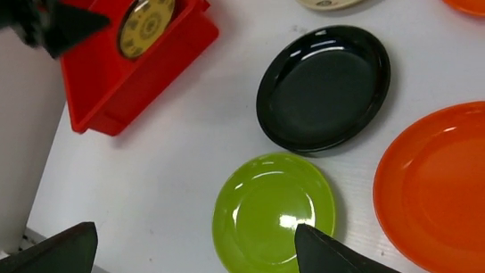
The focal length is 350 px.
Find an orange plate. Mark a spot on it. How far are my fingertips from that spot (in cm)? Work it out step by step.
Where the fingertips would meet: pixel (193, 231), depth ≈ 14.9 cm
Orange plate: pixel (430, 175), depth ≈ 30.9 cm
Ahead = object depth − fingertip depth = 30.9 − 14.9 = 16.0 cm
Right of the fingertips ≈ 20.4 cm
Down from the fingertips ≈ -2.9 cm
Straight-line distance = √(ahead² + right² + down²) = √(16.0² + 20.4² + (-2.9)²) = 26.1 cm
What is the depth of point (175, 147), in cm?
52.7
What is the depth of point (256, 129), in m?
0.44
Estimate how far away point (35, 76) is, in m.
0.78
